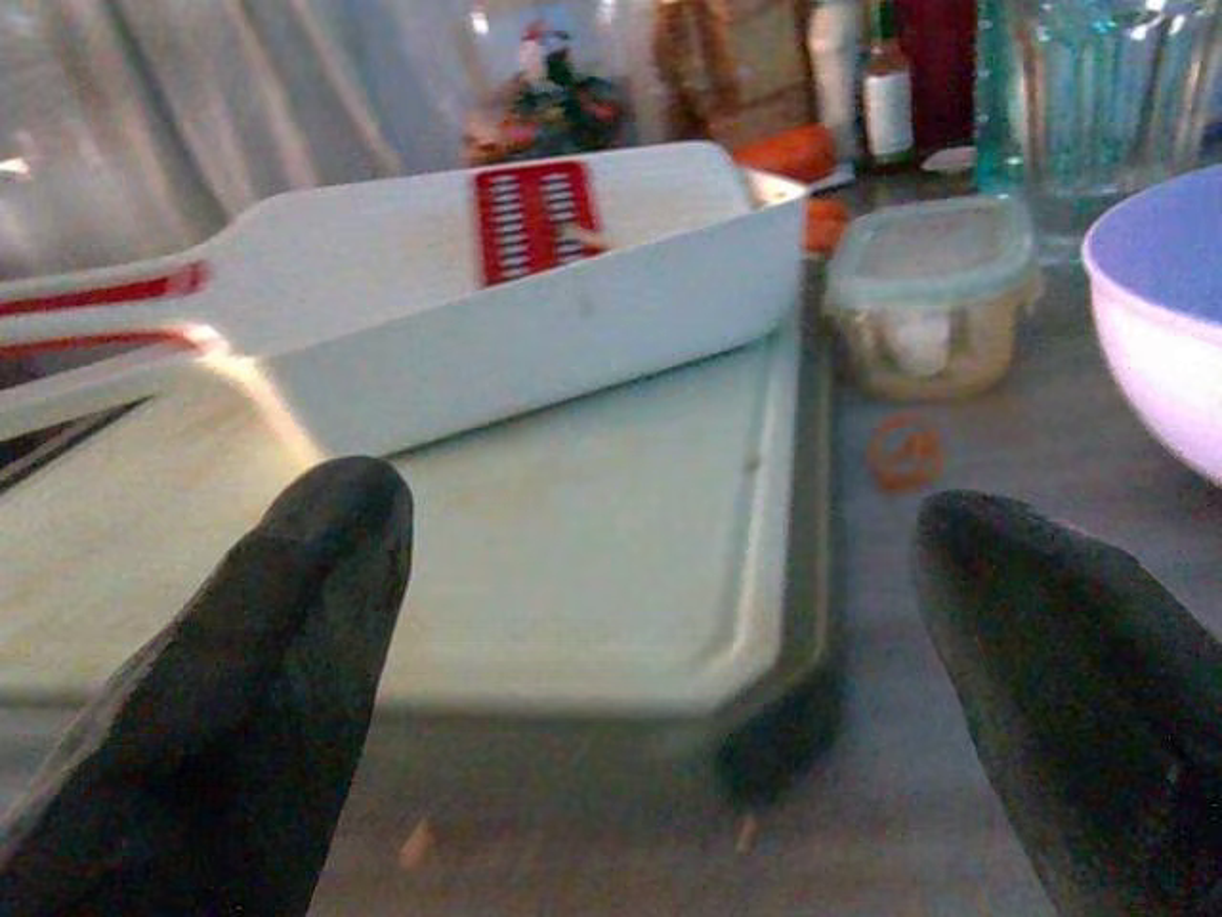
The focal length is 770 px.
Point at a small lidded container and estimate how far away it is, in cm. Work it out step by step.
Position in the image: (934, 287)
Endpoints: (830, 316), (1040, 286)
Apparent size = sqrt((1040 - 830)**2 + (316 - 286)**2) = 212 px
Physical size ~ 5.9 cm
Depth = focal length * physical size / apparent size = 770 * 5.9 / 212 = 21.4 cm
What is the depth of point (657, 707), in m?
0.133
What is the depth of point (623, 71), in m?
0.524
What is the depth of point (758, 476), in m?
0.185
